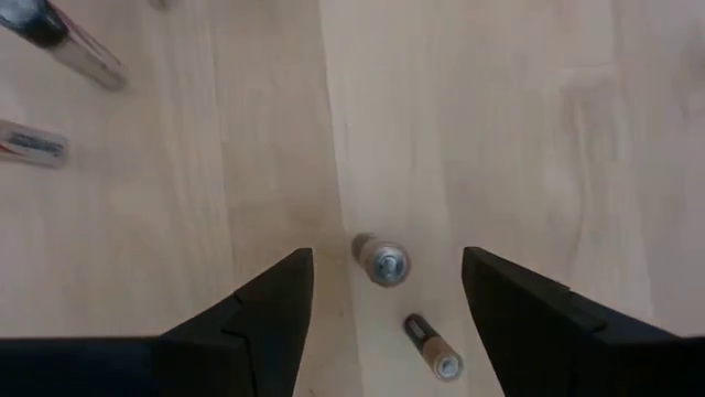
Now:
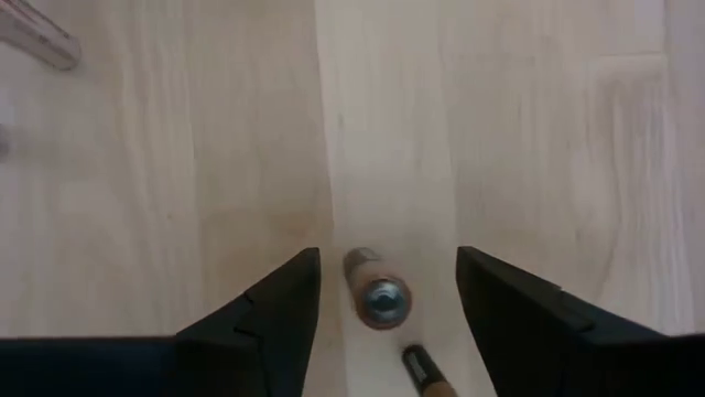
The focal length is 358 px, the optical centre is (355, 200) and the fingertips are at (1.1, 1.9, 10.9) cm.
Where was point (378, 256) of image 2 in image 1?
[381, 238]
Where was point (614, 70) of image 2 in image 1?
[574, 79]
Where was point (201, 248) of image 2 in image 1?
[230, 236]
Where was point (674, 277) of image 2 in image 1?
[632, 251]
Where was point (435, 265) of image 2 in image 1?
[431, 245]
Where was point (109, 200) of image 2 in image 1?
[153, 198]
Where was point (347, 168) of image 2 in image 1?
[353, 166]
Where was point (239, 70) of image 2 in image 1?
[259, 84]
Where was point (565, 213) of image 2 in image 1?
[538, 201]
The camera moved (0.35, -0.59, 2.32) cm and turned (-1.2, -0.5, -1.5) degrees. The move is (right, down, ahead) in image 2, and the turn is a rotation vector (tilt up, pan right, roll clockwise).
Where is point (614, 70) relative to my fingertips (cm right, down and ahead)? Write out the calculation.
In image 1: (574, 79)
Lens distortion: small
Corrected for the turn = (574, 79) rotated by (1.2, 0.5, 1.5) degrees = (583, 76)
Shift in x = 583 - 614 = -31 px
Pixels from centre = 583 - 355 = 228 px
Depth = (focal length * move right - pixels from centre * move ahead) / shift = (358 * 0.35 - 228 * 2.32) / (-31) = (125.3 - 528.96) / (-31) = -403.66 / (-31) = 13.0 cm
Right of the camera = (x - centre x) * depth / focal length = (614 - 355) * 13.0 / 358 = 9.4 cm
Down from the camera = (y - centre y) * depth / focal length = (70 - 200) * 13.0 / 358 = -4.7 cm
Offset = (right, down, depth) - fingertips = (9.4, -4.7, 13.0) - (1.1, 1.9, 10.9) = (8.3, -6.6, 2.1) cm
Between the fingers? no
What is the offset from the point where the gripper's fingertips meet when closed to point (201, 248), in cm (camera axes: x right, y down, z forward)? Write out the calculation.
In image 1: (230, 236)
Lens distortion: small
Corrected for the turn = (230, 236) rotated by (1.2, 0.5, 1.5) degrees = (233, 225)
Shift in x = 233 - 201 = 32 px
Pixels from centre = 233 - 355 = -122 px
Depth = (focal length * move right - pixels from centre * move ahead) / shift = (358 * 0.35 - (-122) * 2.32) / 32 = (125.3 - (-283.04)) / 32 = 408.34 / 32 = 12.8 cm
Right of the camera = (x - centre x) * depth / focal length = (201 - 355) * 12.8 / 358 = -5.5 cm
Down from the camera = (y - centre y) * depth / focal length = (248 - 200) * 12.8 / 358 = 1.7 cm
Offset = (right, down, depth) - fingertips = (-5.5, 1.7, 12.8) - (1.1, 1.9, 10.9) = (-6.6, -0.2, 1.9) cm
Between the fingers? no
